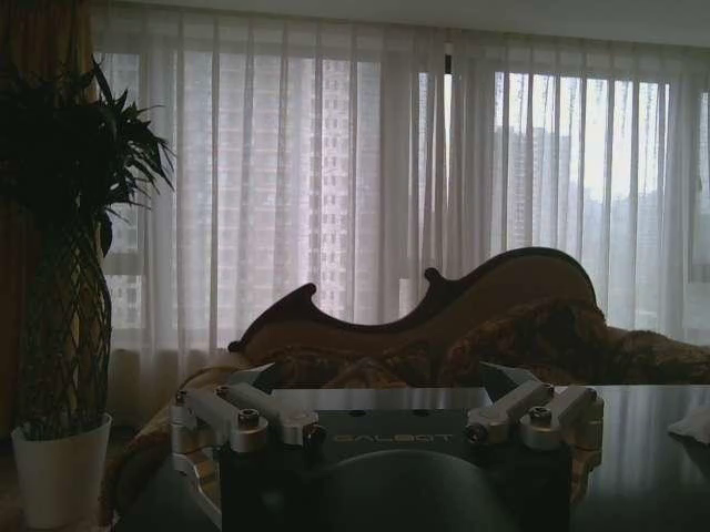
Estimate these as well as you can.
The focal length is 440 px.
what's the real distance the spot at pixel 91,164 to the spot at pixel 478,88
I need it in centimetres.

209

Less than 150 centimeters from the camera: is that where the spot at pixel 276,62 is? Return a boolean.

False

Give me the depth of the spot at pixel 346,288. I need it in centimetres.

250

In this picture, how far from the camera is the spot at pixel 632,54 (centimetres)?

267

Which is farther from the spot the photo was taken from, the spot at pixel 91,164 or the spot at pixel 554,163?

spot at pixel 554,163

